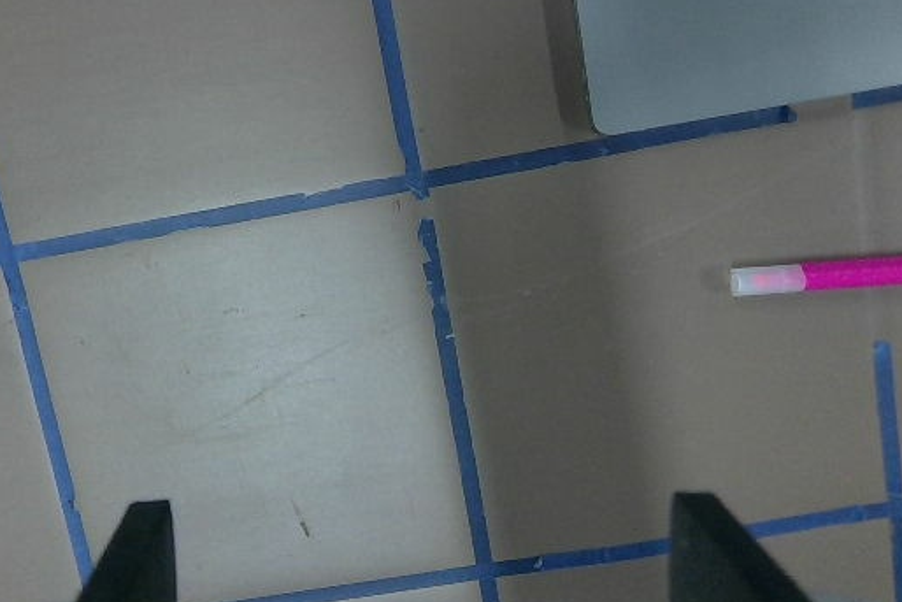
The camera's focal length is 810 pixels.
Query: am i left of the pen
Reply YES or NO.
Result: YES
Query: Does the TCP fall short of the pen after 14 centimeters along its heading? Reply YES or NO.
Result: YES
